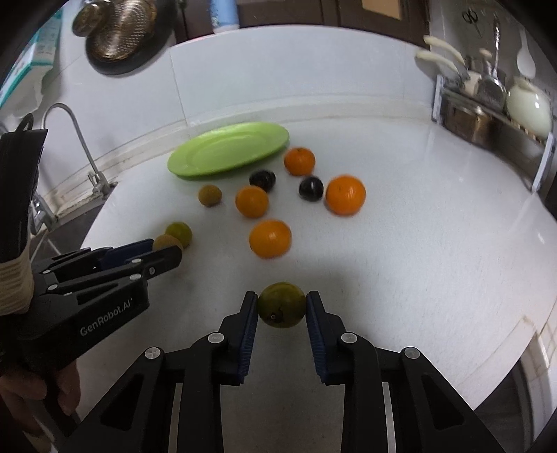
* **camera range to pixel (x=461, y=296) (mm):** 131
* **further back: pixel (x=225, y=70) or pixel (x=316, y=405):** pixel (x=225, y=70)
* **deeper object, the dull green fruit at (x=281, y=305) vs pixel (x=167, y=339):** pixel (x=167, y=339)
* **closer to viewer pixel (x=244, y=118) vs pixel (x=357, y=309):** pixel (x=357, y=309)
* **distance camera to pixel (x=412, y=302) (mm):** 138
